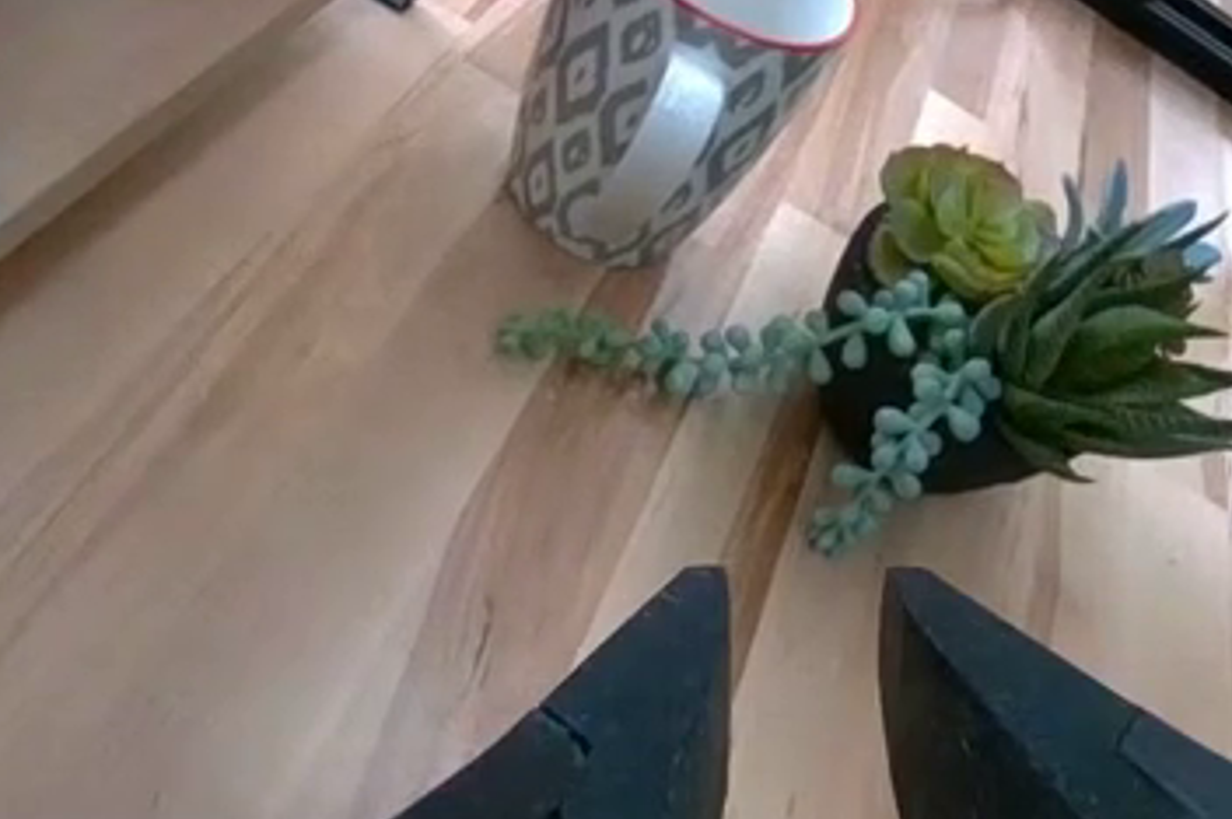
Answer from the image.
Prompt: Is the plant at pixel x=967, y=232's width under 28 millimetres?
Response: no

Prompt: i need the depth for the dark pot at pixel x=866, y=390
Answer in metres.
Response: Approximately 0.342 metres.

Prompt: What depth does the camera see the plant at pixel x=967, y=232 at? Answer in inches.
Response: Depth: 13.5 inches.

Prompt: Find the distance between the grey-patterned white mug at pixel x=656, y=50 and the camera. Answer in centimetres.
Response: Approximately 29.8 centimetres.

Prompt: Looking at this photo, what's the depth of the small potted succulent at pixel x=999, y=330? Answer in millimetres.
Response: Roughly 321 millimetres.

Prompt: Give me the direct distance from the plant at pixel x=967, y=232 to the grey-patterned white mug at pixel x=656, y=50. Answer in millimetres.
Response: approx 110 millimetres

